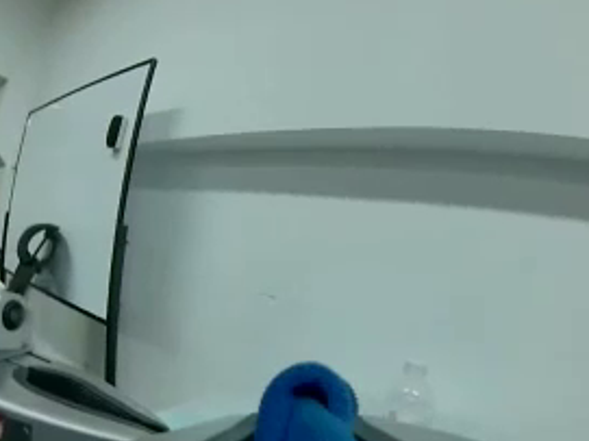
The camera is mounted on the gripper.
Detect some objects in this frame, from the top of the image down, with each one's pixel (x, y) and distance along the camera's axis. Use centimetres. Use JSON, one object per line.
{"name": "whiteboard", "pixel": [66, 177], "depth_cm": 110.6}
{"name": "clear plastic bottle", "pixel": [411, 402], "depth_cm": 47.9}

